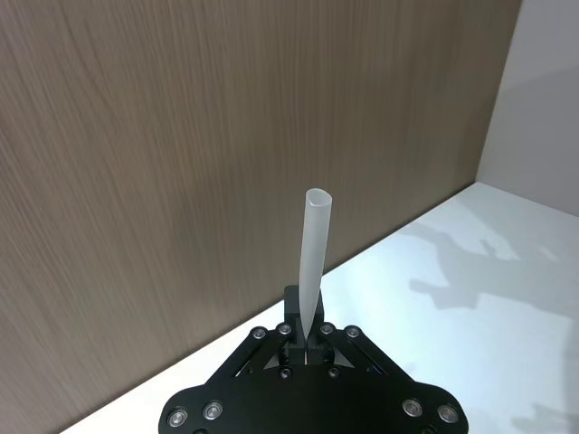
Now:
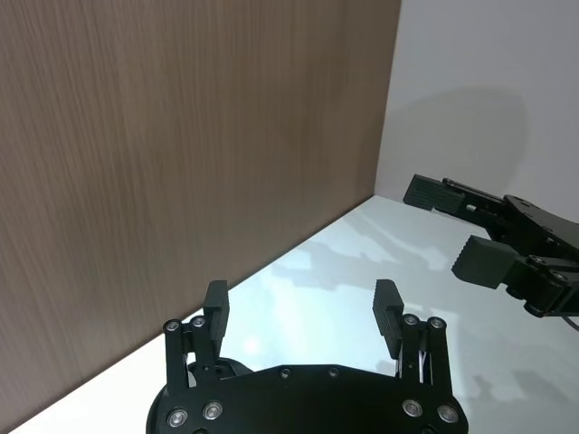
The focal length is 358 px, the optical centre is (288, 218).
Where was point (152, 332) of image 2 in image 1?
[248, 313]
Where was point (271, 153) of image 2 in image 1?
[367, 146]
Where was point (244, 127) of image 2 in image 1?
[341, 123]
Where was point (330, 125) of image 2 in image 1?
[432, 111]
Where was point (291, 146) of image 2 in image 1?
[388, 138]
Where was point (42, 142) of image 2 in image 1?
[161, 154]
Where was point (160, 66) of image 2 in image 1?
[262, 73]
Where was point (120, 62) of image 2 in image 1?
[227, 74]
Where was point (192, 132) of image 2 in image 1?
[289, 133]
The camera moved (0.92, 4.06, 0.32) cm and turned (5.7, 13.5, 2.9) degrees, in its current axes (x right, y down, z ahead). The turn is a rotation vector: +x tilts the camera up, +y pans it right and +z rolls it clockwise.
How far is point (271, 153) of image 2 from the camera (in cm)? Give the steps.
Match in image 1: (367, 146)
Lens distortion: small
Without the rotation = (367, 146) rotated by (-5.7, -13.5, -2.9) degrees = (278, 182)
Shift in y = 182 - 153 = 29 px
Pixels from centre = 182 - 218 = -36 px
Depth = (focal length * move down - pixels from centre * move ahead) / shift = (358 * 4.06 - (-36) * 0.32) / 29 = (1453.48 - (-11.52)) / 29 = 1465 / 29 = 50.5 cm
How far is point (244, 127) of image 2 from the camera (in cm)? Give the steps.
Match in image 1: (341, 123)
Lens distortion: small
Without the rotation = (341, 123) rotated by (-5.7, -13.5, -2.9) degrees = (252, 160)
Shift in y = 160 - 127 = 33 px
Pixels from centre = 160 - 218 = -58 px
Depth = (focal length * move down - pixels from centre * move ahead) / shift = (358 * 4.06 - (-58) * 0.32) / 33 = (1453.48 - (-18.56)) / 33 = 1472.04 / 33 = 44.6 cm
